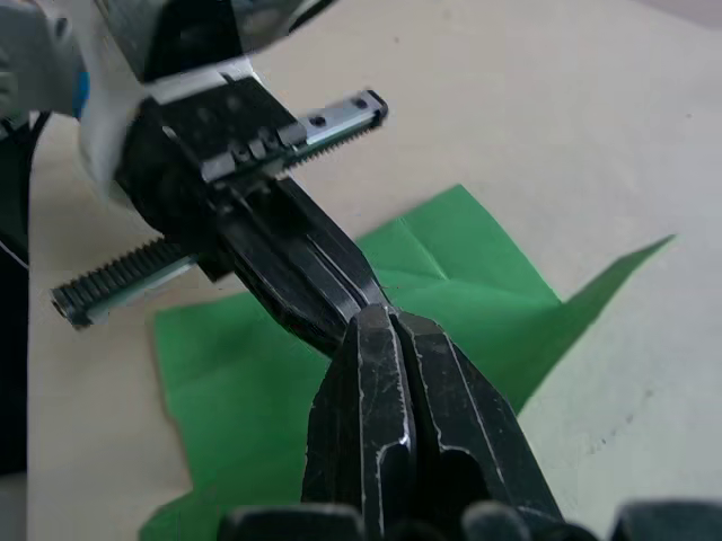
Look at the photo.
Which is the closer of the two, point (483,405) or point (115,266)? Use a full sentence.
Of point (483,405) and point (115,266), nearest the camera position is point (483,405).
Is the gap between the camera and point (545,207) smaller than 60 centimeters? Return a boolean.
true
what is distance of point (404,378) to the camera
Use a full sentence.
From the lens, point (404,378) is about 6.8 centimeters away.
